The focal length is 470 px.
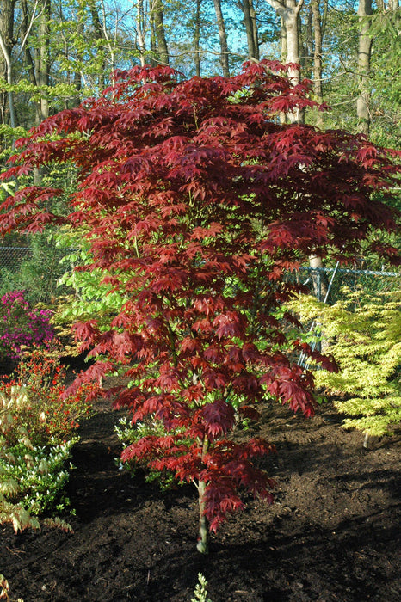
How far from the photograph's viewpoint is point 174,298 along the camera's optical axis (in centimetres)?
291

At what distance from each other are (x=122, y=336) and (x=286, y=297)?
4.05 feet

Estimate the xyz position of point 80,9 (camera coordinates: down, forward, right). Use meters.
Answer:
(-6.56, 10.57, -2.70)

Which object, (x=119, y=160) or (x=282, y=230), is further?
(x=119, y=160)

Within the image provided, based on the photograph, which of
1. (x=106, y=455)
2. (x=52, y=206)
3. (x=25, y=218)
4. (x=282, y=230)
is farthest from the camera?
(x=52, y=206)

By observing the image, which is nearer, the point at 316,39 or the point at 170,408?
the point at 170,408

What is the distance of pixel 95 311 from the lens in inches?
257

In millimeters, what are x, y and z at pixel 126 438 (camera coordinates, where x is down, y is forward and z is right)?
(1292, 4430, -693)

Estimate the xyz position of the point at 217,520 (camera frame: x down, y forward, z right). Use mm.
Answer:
(1252, 2680, 96)

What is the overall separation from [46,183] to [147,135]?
9.02m

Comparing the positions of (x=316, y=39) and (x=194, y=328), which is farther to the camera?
(x=316, y=39)

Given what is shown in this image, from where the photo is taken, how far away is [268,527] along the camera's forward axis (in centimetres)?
328

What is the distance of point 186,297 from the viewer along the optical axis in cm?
282

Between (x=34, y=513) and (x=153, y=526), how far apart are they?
0.84 metres

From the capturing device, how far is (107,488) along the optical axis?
376 cm

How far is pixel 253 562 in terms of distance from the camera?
290 centimetres

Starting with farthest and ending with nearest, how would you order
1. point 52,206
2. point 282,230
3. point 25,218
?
point 52,206 > point 25,218 > point 282,230

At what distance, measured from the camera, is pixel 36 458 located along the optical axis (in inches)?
141

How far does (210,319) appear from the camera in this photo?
2.83 metres

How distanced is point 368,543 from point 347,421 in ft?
5.42

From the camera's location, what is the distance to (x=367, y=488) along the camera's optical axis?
3.75 m

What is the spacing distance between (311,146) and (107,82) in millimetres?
9918

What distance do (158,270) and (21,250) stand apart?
8.52m
